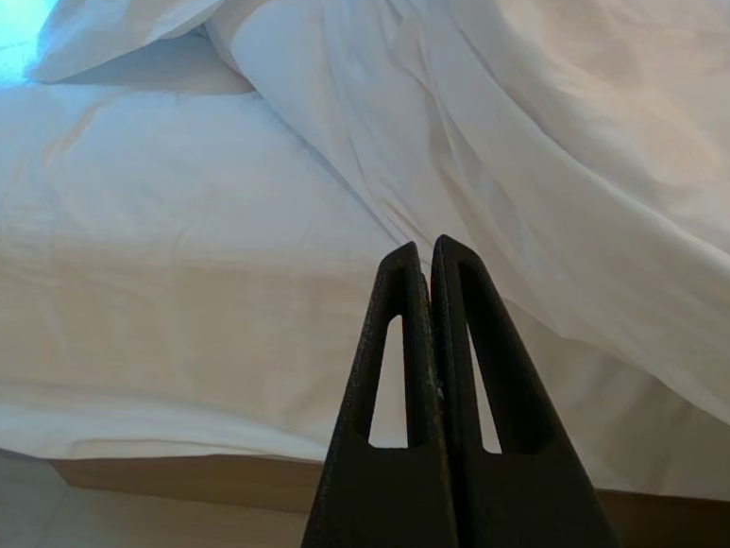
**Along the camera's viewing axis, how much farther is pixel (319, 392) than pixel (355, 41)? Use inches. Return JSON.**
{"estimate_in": 4.9}

